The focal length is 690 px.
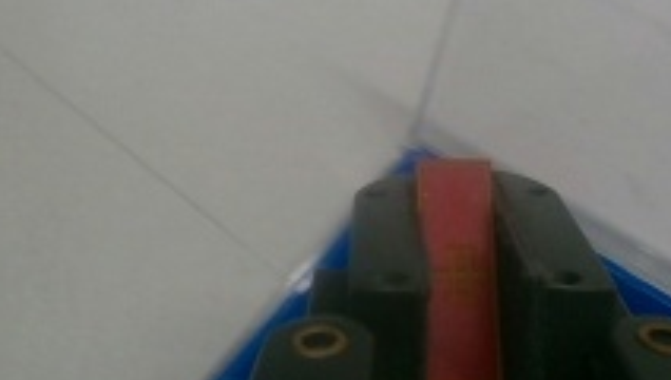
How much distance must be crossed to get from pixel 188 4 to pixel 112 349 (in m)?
0.122

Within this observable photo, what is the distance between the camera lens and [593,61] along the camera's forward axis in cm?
21.6

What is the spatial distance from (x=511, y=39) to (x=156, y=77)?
11.6 cm

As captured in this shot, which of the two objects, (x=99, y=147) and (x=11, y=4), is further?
(x=11, y=4)

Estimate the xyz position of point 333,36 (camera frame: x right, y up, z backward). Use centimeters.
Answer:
(0.0, 5.1, -23.1)

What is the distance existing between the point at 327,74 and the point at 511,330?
5.98 inches

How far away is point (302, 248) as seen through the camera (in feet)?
0.630

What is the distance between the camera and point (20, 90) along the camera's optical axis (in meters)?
0.230

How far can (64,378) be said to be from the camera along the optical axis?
0.589ft

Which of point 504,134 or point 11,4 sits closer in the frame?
point 504,134

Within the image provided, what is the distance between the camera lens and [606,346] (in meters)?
0.070

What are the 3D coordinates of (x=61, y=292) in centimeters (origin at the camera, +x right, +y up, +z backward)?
(-7.3, -2.8, -19.2)

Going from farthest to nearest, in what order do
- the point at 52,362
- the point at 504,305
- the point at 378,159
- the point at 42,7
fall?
1. the point at 42,7
2. the point at 378,159
3. the point at 52,362
4. the point at 504,305

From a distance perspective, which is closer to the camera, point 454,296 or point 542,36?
point 454,296

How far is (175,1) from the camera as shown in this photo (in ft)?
0.803

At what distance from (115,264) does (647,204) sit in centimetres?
15.0

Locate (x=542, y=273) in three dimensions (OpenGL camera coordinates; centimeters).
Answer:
(2.3, -0.9, -7.6)

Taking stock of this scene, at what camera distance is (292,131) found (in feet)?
0.698

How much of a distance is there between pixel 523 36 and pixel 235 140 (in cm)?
10.0

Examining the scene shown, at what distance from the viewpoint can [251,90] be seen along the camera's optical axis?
0.222 m

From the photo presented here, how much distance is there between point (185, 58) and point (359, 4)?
61 mm

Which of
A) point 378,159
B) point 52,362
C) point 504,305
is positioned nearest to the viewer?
point 504,305

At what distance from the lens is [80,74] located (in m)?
0.231
